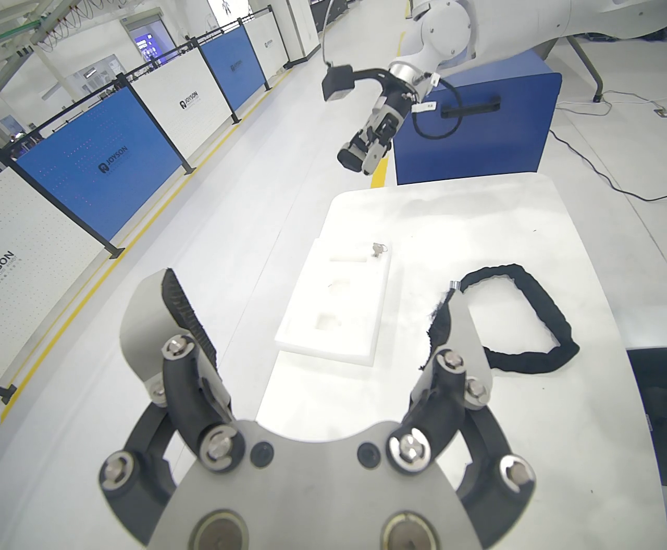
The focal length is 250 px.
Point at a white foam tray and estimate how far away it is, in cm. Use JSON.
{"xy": [334, 306], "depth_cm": 53.7}
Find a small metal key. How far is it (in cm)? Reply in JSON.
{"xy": [379, 251], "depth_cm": 58.9}
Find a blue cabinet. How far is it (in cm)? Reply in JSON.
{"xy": [469, 130], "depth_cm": 65.9}
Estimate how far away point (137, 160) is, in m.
2.642
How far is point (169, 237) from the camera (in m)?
2.339
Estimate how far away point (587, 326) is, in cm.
38.9
